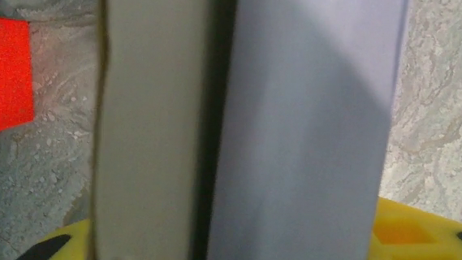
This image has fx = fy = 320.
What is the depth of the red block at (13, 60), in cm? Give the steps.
Actual size ≈ 5.9 cm
Edge pixels: (13, 19), (13, 126)
Size in pixels = 126 - 19 = 107 px
Depth = focal length * actual size / size in pixels = 320 * 5.9 / 107 = 17.6 cm
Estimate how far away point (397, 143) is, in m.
0.188
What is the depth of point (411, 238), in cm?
7.0
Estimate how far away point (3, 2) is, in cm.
18.7
